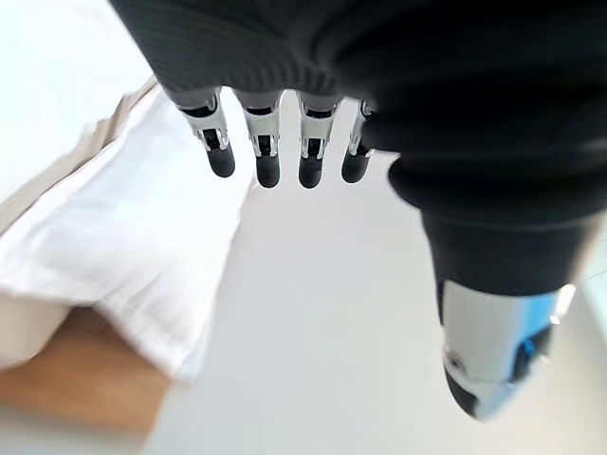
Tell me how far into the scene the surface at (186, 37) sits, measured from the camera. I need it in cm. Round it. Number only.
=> 8
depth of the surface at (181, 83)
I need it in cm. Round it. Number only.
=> 11
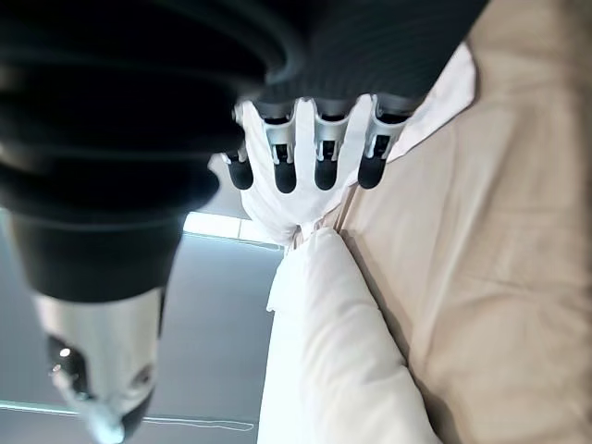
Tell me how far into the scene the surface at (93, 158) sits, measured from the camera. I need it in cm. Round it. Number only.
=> 5
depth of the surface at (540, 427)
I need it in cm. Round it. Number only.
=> 19
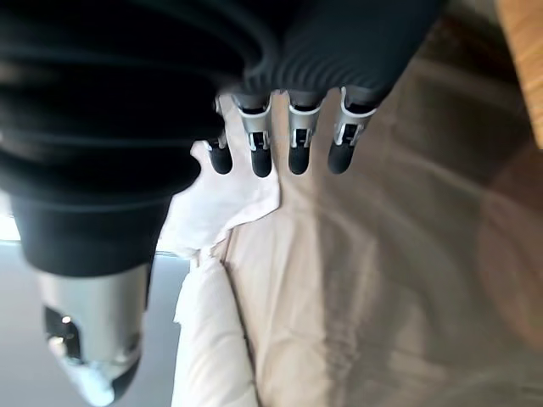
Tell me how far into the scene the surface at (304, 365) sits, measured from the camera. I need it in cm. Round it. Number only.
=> 35
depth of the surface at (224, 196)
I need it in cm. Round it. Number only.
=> 59
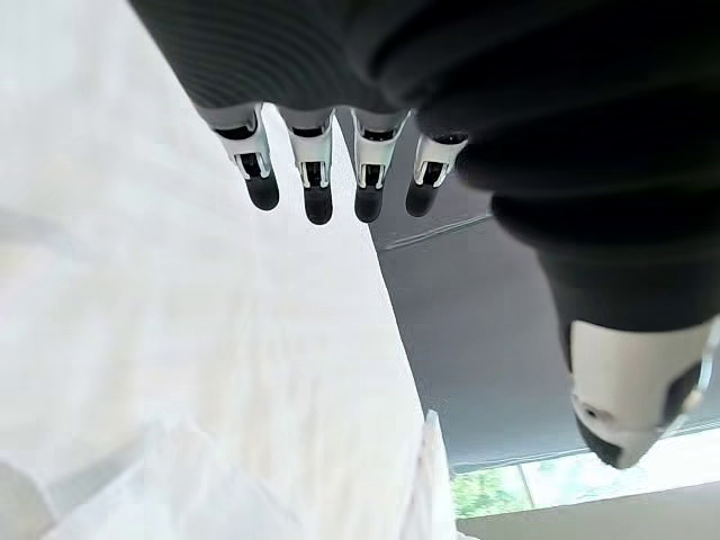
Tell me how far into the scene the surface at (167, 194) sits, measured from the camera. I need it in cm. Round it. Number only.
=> 29
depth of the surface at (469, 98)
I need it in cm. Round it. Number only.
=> 6
